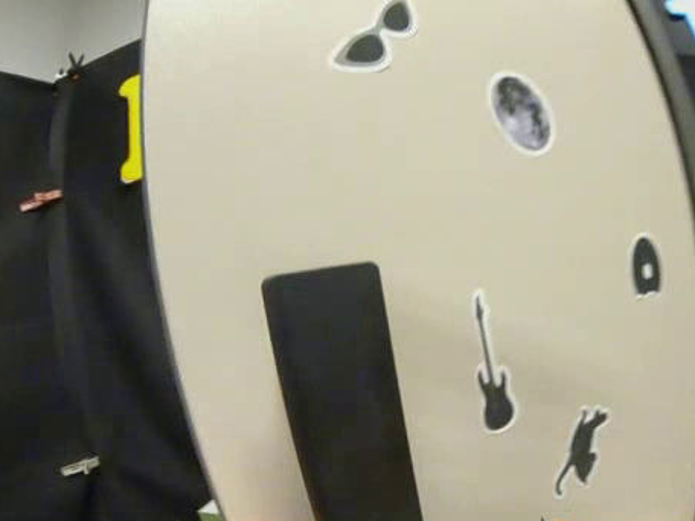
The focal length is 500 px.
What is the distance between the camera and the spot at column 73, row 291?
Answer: 94 centimeters, roughly.
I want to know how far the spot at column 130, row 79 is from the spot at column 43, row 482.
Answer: Somewhere around 96 centimeters.
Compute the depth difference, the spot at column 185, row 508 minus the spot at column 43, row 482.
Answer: Roughly 15 centimeters farther from the camera.
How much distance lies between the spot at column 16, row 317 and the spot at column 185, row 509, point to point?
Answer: About 59 centimeters apart.
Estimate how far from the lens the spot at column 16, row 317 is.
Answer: It's roughly 86 centimeters from the lens.
